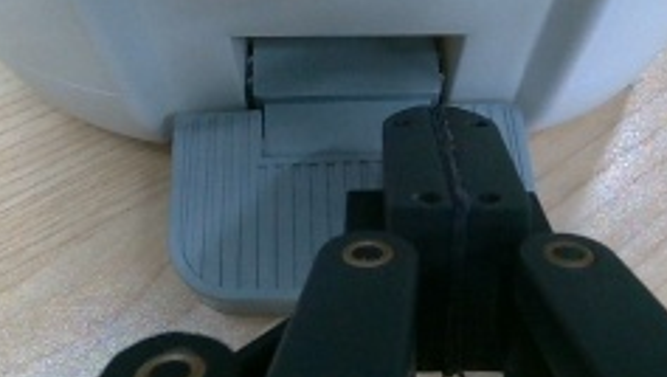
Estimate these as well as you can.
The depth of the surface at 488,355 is 9 cm.
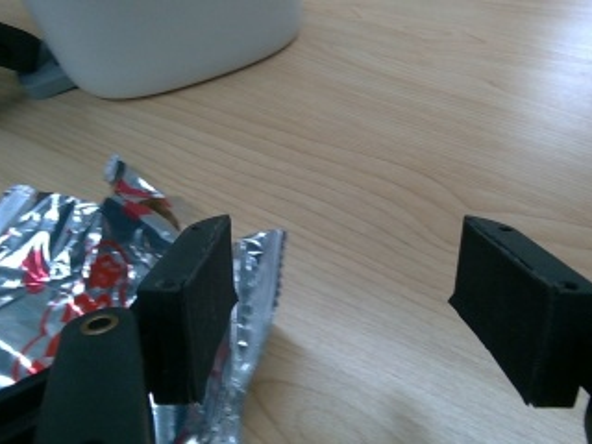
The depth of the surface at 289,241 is 19 cm.
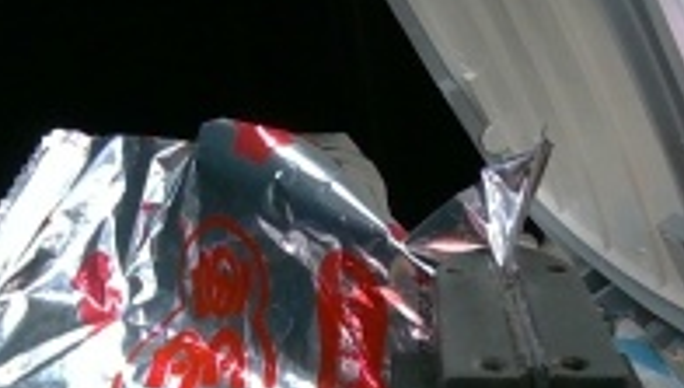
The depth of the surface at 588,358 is 8 cm.
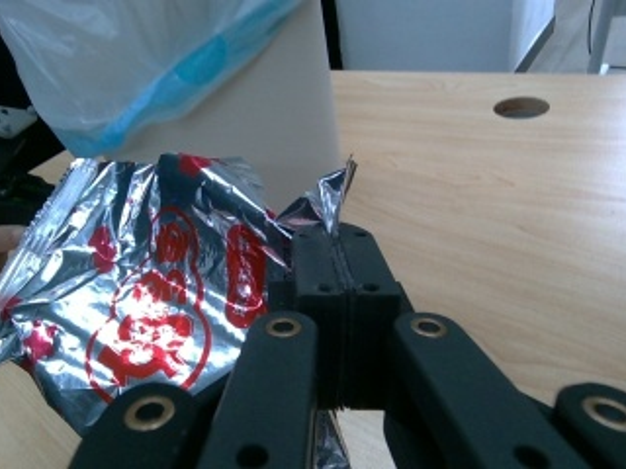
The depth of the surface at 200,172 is 12 cm.
